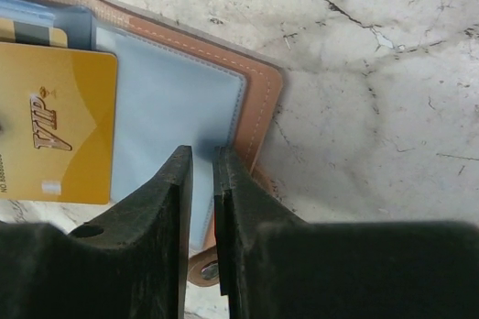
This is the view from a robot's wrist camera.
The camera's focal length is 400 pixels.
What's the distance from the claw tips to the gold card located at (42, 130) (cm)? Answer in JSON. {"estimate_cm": 7.0}
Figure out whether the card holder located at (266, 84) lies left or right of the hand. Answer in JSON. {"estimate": "right"}
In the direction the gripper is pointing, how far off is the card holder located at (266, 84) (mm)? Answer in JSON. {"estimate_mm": 10}
